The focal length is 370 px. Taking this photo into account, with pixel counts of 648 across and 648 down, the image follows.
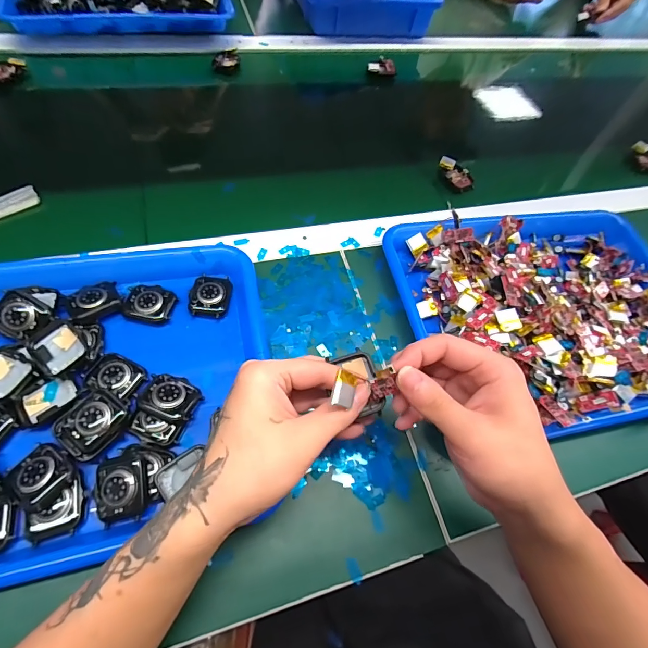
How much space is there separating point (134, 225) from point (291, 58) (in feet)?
1.643

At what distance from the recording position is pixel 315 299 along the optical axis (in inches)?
15.12

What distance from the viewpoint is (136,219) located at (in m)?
0.453

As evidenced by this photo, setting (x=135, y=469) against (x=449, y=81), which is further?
(x=449, y=81)

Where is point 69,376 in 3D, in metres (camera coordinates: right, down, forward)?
(-0.209, 0.043, 0.302)

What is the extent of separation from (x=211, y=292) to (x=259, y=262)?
0.226 feet

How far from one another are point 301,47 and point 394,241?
0.462 m

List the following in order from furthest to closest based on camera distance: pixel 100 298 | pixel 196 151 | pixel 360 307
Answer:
pixel 196 151
pixel 360 307
pixel 100 298

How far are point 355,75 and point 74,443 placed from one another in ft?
2.384

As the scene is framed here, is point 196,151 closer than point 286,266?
No

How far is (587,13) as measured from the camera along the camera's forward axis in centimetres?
78.8

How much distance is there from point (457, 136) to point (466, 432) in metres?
1.288

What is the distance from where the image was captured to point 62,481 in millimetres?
259

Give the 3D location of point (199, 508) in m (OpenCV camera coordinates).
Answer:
(-0.067, 0.099, 0.197)

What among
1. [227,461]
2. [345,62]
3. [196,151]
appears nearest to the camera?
[227,461]

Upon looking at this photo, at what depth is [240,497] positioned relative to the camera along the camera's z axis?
200mm

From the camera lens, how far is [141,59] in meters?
0.547

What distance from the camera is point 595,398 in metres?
0.333

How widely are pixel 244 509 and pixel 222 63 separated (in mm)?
632

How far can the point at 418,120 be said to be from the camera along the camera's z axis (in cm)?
119.6

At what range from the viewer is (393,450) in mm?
323

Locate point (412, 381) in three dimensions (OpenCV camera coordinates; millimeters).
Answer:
(56, 36, 230)
